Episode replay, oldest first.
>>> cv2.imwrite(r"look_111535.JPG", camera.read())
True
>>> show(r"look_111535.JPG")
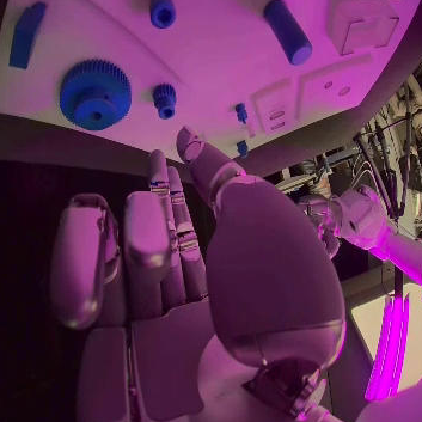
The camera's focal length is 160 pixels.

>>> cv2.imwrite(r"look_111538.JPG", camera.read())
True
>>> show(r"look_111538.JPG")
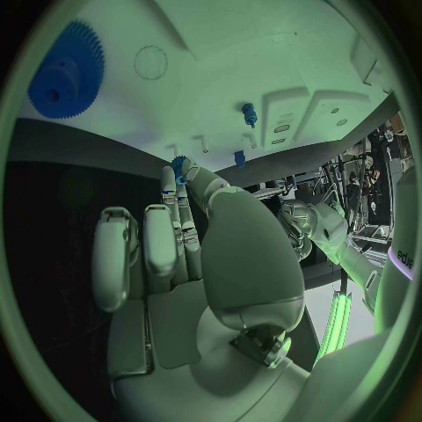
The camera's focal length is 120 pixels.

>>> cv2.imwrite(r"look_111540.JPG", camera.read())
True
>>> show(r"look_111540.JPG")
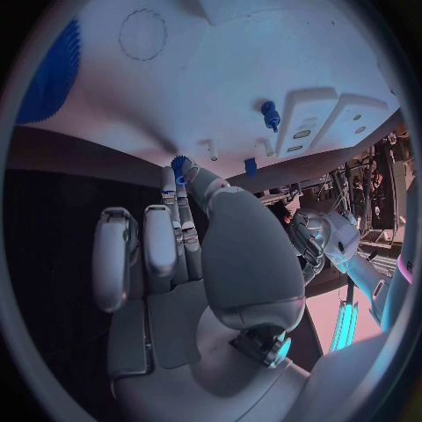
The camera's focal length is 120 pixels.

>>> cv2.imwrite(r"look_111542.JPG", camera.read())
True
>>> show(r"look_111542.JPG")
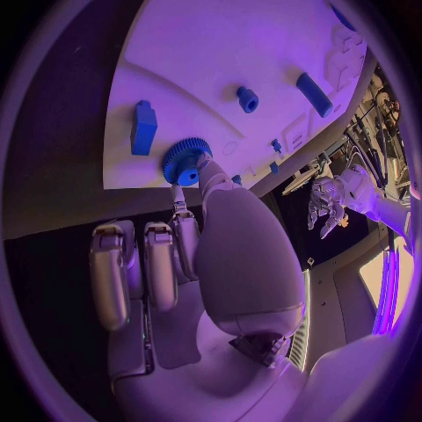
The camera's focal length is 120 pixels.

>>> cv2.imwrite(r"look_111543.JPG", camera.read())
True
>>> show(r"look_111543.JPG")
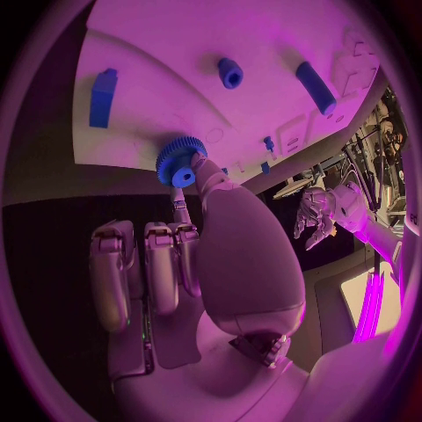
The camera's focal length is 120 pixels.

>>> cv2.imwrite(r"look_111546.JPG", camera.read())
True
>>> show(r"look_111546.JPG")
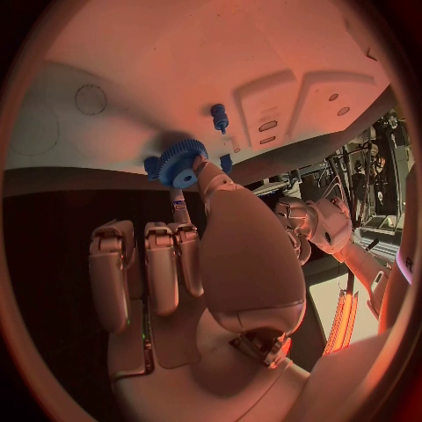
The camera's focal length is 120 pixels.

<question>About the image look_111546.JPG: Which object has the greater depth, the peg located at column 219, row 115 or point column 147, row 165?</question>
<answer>point column 147, row 165</answer>
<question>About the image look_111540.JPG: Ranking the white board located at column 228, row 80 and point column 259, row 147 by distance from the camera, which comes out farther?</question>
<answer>point column 259, row 147</answer>
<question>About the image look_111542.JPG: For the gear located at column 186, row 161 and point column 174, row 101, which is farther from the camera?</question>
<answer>gear located at column 186, row 161</answer>
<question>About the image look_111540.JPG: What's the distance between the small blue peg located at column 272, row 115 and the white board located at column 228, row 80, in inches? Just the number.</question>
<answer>1.8</answer>
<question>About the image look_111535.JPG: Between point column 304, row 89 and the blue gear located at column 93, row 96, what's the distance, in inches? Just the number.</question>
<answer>9.0</answer>
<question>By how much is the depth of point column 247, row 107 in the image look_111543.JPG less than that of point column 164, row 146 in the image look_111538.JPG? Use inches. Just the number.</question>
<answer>2.0</answer>
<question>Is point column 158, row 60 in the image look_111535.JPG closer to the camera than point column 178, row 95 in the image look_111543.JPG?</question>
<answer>No.</answer>
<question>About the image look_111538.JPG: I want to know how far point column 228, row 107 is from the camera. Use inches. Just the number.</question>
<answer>4.2</answer>
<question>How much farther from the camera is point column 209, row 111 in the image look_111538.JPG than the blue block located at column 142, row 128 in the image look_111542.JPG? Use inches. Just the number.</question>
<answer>2.1</answer>
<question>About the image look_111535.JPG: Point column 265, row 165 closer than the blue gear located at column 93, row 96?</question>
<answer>No.</answer>
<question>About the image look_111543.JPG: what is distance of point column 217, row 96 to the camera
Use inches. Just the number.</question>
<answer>3.1</answer>
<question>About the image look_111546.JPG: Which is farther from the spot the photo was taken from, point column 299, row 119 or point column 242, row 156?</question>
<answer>point column 242, row 156</answer>
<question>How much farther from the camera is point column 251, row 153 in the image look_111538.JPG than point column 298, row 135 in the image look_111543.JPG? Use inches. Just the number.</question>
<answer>2.6</answer>
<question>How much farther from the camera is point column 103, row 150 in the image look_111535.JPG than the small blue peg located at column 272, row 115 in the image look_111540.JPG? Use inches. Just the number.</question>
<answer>4.4</answer>
